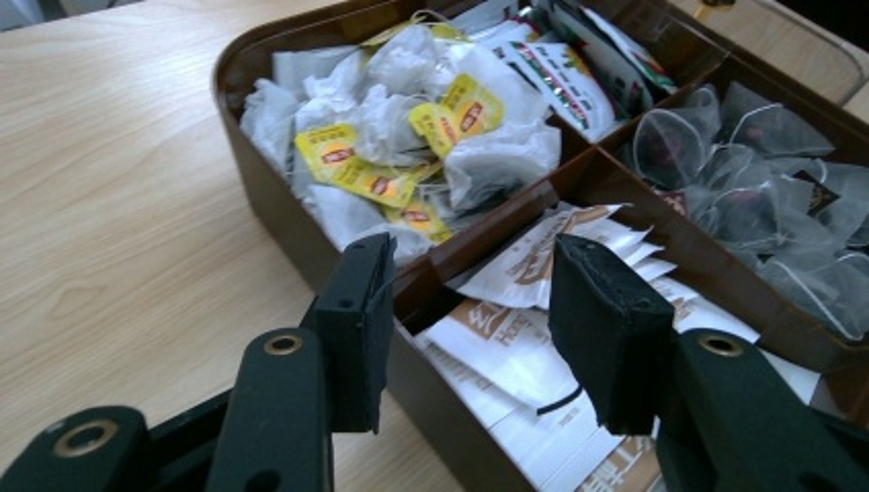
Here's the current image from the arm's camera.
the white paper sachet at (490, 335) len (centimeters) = 5.1
